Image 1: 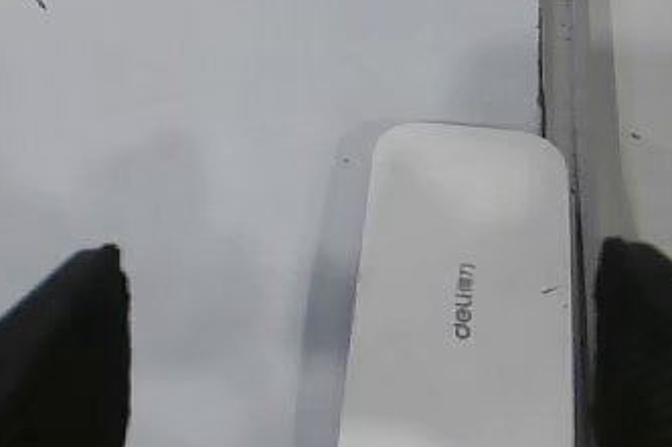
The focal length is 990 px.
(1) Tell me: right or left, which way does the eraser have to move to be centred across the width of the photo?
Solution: left
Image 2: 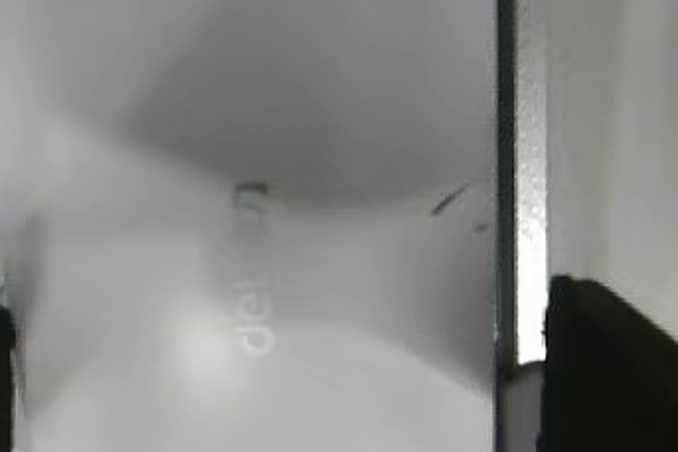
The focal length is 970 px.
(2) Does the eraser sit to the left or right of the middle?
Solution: left
